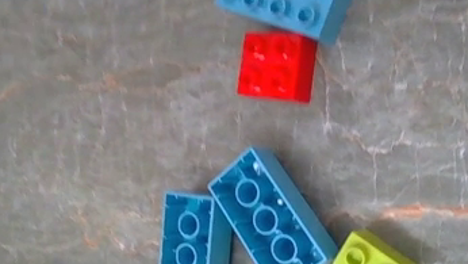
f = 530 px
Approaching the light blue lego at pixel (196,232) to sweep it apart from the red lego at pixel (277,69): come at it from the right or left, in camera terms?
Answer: right
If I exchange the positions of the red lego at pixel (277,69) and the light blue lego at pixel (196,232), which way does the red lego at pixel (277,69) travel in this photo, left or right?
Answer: left
